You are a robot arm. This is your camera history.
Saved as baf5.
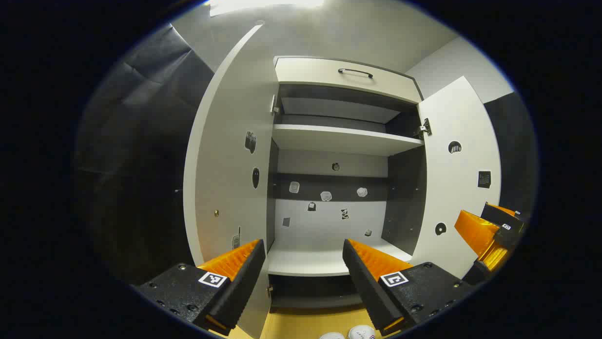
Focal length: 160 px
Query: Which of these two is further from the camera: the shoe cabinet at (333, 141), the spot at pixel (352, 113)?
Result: The spot at pixel (352, 113)
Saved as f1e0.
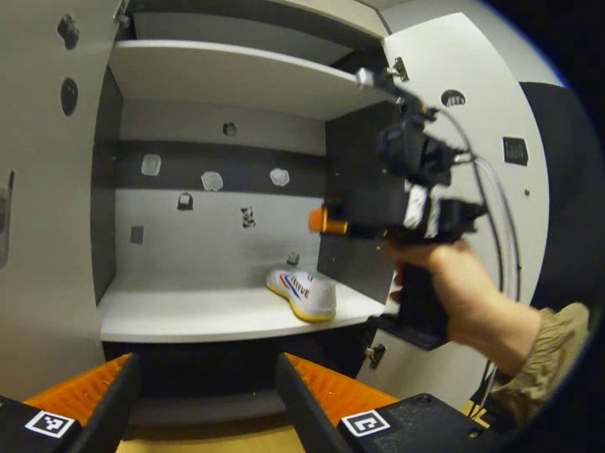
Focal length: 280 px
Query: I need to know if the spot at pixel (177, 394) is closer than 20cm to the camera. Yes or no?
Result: No
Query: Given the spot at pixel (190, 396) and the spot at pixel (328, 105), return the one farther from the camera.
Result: The spot at pixel (328, 105)
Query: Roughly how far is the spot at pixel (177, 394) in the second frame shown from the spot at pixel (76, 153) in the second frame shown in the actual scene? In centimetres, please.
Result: 45.1cm
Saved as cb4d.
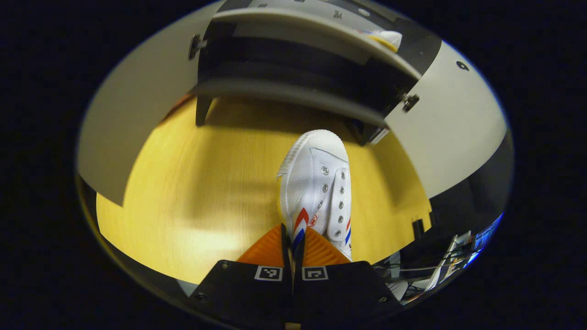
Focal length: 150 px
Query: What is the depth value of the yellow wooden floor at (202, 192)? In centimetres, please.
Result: 20.6cm
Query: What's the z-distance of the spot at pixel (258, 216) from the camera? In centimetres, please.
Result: 21.7cm
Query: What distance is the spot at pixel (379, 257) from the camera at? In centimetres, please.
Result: 22.7cm
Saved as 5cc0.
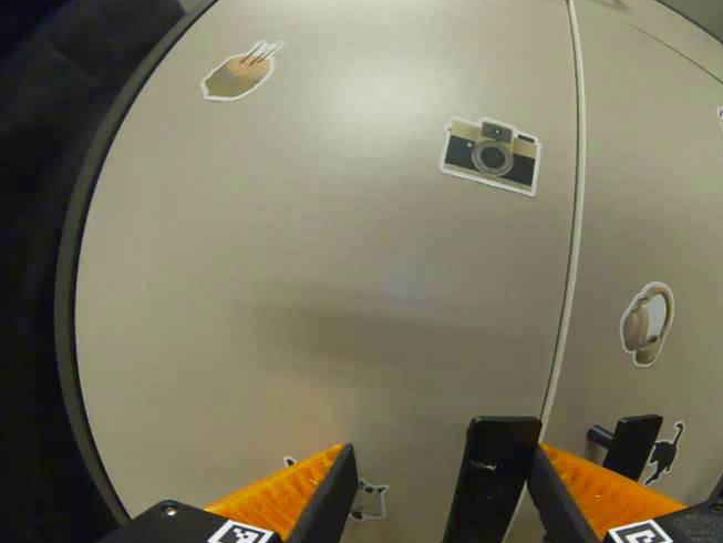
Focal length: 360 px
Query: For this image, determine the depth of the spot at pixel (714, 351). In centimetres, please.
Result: 14.0cm
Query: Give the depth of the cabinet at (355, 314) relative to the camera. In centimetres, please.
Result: 14.4cm
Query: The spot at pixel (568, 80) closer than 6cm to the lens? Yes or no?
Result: No
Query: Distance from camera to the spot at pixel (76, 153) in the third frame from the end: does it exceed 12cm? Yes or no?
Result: Yes
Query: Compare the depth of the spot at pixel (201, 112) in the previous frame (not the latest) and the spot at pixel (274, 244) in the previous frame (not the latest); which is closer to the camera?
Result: The spot at pixel (274, 244) in the previous frame (not the latest)
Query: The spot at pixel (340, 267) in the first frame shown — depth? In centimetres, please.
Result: 35.8cm
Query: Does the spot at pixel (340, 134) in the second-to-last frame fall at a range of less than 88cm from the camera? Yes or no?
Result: Yes
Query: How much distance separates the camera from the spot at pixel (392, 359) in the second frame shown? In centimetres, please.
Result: 40.5cm
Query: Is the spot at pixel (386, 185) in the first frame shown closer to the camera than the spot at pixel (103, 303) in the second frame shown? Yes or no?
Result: No
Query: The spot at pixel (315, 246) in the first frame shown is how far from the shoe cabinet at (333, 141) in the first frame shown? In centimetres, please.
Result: 41.3cm
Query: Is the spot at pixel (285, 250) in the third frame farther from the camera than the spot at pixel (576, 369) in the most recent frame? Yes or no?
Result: No
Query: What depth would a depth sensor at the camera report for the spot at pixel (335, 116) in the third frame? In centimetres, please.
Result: 43.7cm
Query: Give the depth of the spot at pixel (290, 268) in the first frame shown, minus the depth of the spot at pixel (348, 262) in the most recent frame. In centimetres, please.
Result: 21.1cm
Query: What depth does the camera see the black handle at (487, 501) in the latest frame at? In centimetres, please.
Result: 11.5cm
